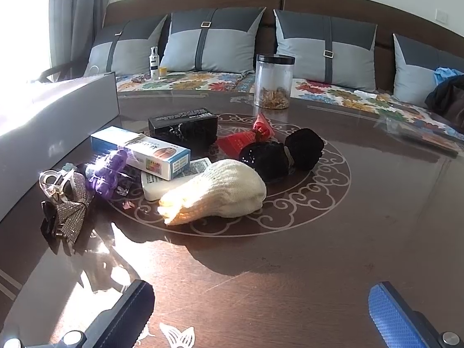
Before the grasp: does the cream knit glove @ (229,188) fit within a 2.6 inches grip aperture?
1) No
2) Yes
2) Yes
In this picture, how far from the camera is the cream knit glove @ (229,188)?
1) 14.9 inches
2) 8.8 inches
2) 8.8 inches
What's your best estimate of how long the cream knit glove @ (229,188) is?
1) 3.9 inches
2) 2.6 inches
1) 3.9 inches
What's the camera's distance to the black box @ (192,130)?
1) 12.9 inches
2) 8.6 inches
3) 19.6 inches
1) 12.9 inches
